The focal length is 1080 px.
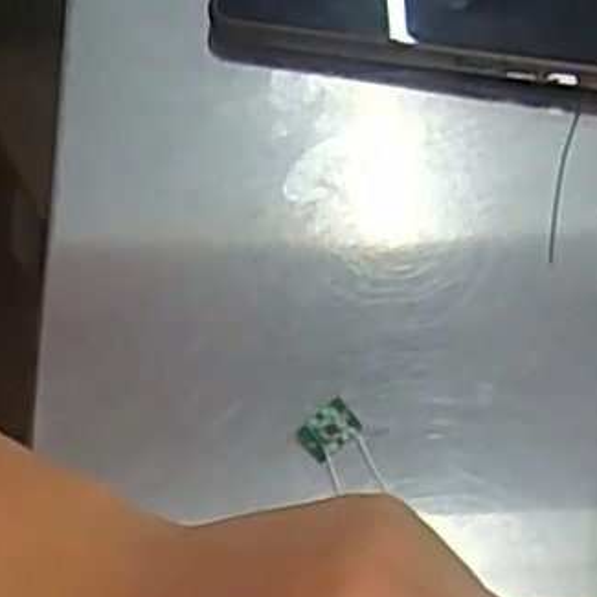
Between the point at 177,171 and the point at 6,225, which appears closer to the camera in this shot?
the point at 177,171

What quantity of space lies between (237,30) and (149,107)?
40mm

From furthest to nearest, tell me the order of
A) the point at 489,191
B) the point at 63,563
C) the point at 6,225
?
the point at 6,225 → the point at 489,191 → the point at 63,563

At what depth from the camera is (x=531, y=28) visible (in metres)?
0.350

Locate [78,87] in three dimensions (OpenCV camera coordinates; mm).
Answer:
(-75, -72, 368)

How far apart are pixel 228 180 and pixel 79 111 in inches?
2.42

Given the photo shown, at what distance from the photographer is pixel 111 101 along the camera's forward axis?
36.6cm

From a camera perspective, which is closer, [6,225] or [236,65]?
[236,65]

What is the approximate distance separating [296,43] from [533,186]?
9.2 centimetres

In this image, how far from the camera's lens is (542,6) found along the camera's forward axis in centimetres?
35.2

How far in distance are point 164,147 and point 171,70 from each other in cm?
3.2

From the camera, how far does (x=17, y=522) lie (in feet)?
0.877

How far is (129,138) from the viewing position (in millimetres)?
358

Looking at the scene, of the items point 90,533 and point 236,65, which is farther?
point 236,65

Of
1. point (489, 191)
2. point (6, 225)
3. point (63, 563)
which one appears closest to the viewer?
point (63, 563)

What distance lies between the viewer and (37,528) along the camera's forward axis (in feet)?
0.873

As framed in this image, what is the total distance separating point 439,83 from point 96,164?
4.66 inches

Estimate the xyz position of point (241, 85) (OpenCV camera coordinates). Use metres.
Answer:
(-0.019, -0.072, 0.363)

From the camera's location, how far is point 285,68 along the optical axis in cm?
36.4

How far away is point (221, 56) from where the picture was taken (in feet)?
1.210

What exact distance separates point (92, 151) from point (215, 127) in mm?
41

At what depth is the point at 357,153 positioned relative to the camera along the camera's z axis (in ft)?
1.141

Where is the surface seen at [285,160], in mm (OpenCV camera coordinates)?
(-4, -45, 347)
